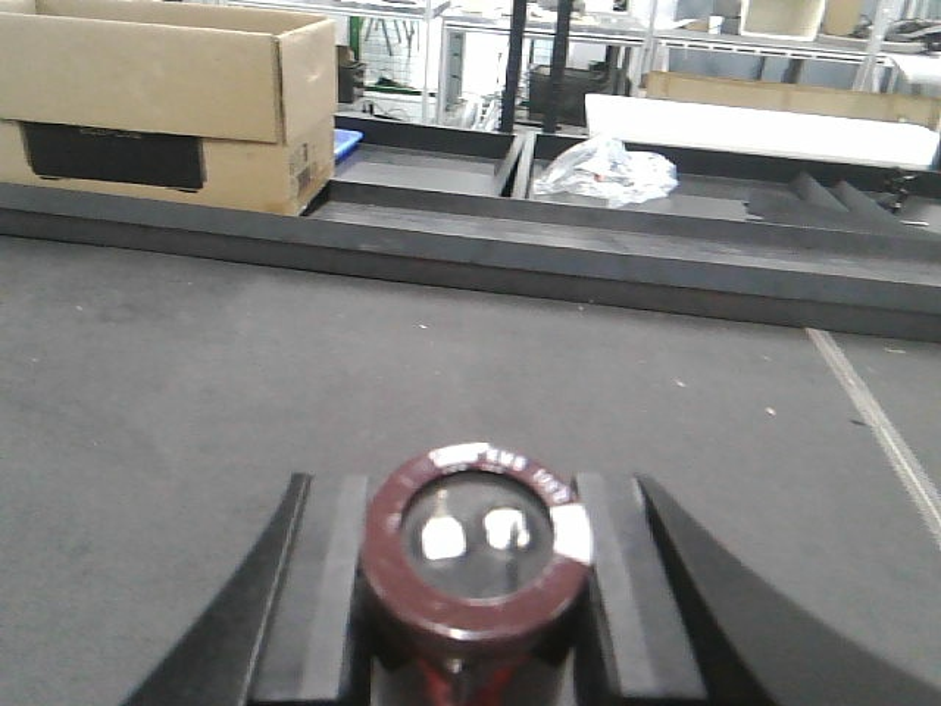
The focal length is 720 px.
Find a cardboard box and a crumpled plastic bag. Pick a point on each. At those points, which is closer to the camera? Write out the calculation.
Cardboard box: pixel (162, 94), depth ≈ 88.2 cm
Crumpled plastic bag: pixel (603, 171), depth ≈ 154.1 cm
Comparison: 88.2 < 154.1
Closer to the camera: cardboard box
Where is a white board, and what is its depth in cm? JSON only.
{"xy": [757, 128], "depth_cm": 204.2}
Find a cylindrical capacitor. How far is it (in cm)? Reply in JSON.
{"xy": [480, 546], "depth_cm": 9.1}
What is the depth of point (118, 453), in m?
0.636
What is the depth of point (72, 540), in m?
0.549
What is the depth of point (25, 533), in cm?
55.3
